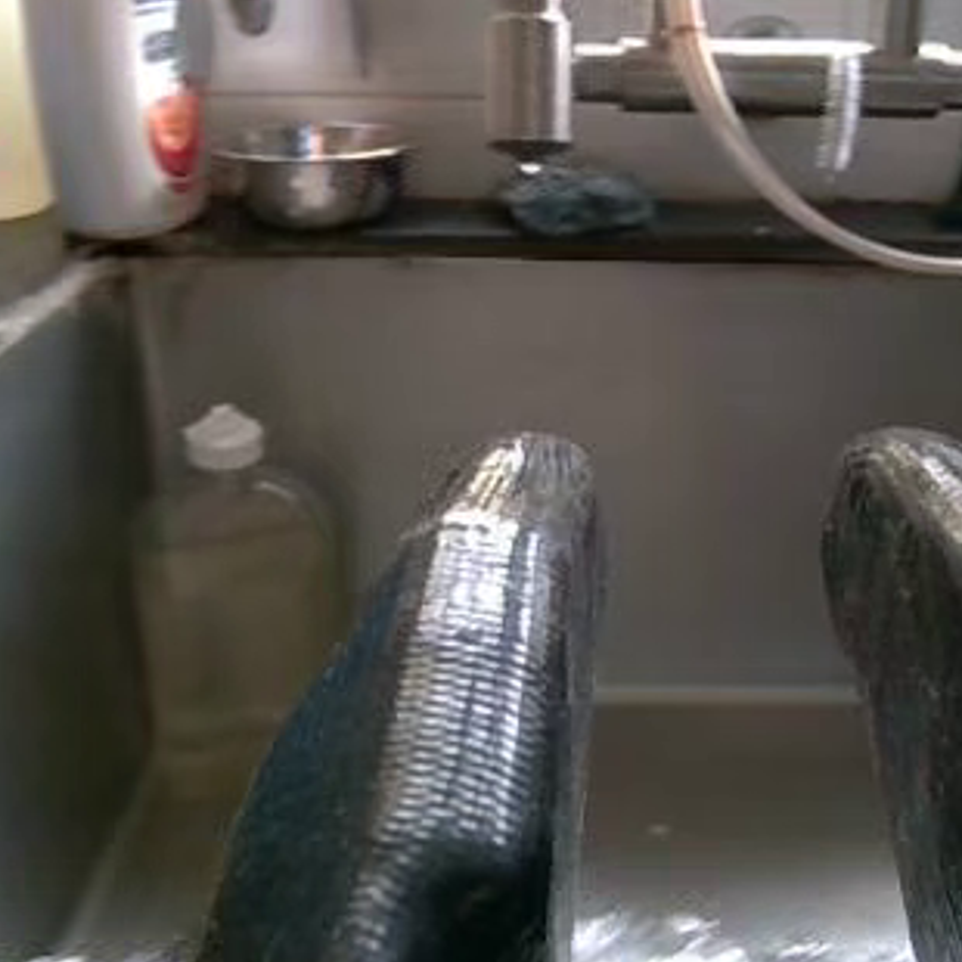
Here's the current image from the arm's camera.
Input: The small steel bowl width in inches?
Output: 2.6in
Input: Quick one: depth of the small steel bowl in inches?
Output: 20.2in
